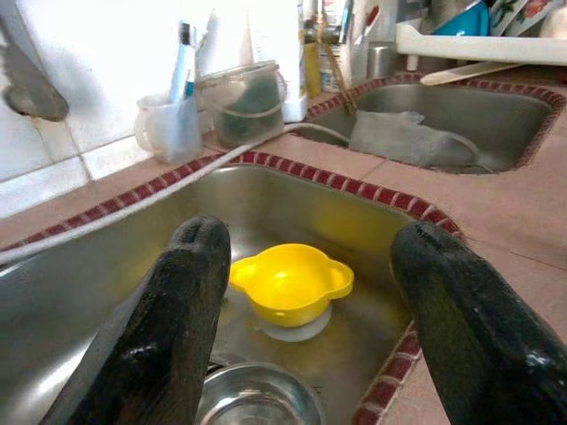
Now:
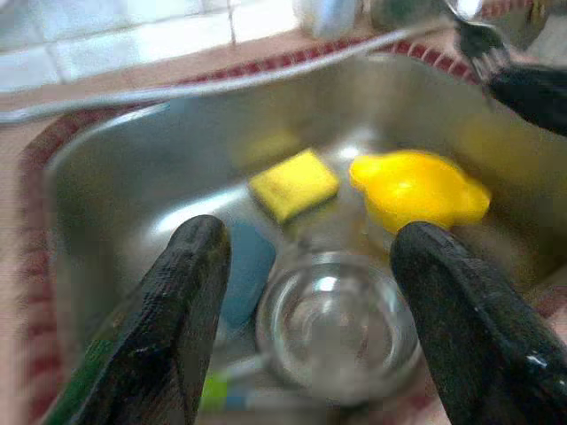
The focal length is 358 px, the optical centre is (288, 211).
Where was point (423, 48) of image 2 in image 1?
[265, 155]
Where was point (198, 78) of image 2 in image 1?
[50, 230]
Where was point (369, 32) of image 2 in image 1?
[218, 149]
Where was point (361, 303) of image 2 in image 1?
[266, 404]
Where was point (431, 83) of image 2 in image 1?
[278, 183]
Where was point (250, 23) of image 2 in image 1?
[103, 162]
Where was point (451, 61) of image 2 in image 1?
[289, 162]
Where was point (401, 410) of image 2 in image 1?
out of view
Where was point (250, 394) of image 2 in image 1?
out of view
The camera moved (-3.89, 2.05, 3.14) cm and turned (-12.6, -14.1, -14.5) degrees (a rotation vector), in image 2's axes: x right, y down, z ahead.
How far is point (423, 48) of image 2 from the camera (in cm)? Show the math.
Match in image 1: (265, 155)
Lens distortion: small
Corrected for the turn = (265, 155) rotated by (12.6, 14.1, 14.5) degrees = (381, 76)
Disparity in x = 381 − 423 = -42 px
Pixels from centre = 381 − 288 = 93 px
Depth = (focal length × move right − pixels from centre × move ahead) ÷ disparity = (358 × (-3.89) − 93 × 3.14) ÷ (-42) = (-1392.62 − 292.02) ÷ (-42) = -1684.64 ÷ (-42) = 40.1 cm
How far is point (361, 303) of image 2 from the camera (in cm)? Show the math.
Match in image 1: (266, 404)
Lens distortion: small
Corrected for the turn = (266, 404) rotated by (12.6, 14.1, 14.5) degrees = (318, 313)
Disparity in x = 318 − 361 = -43 px
Pixels from centre = 318 − 288 = 30 px
Depth = (focal length × move right − pixels from centre × move ahead) ÷ disparity = (358 × (-3.89) − 30 × 3.14) ÷ (-43) = (-1392.62 − 94.2) ÷ (-43) = -1486.82 ÷ (-43) = 34.6 cm
